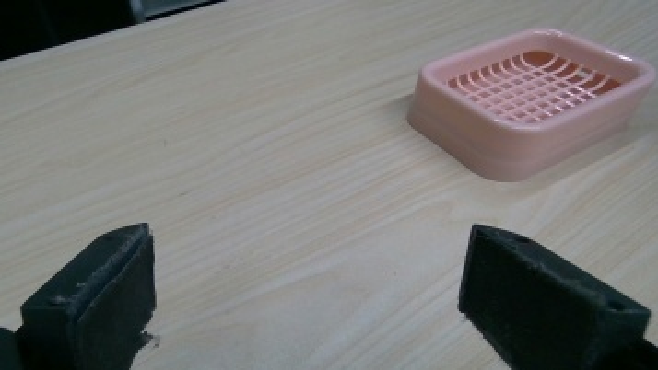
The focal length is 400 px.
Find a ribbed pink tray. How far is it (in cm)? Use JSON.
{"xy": [531, 96], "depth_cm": 24.8}
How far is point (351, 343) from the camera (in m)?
0.166
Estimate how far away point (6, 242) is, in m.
0.213
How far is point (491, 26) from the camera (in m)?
0.349
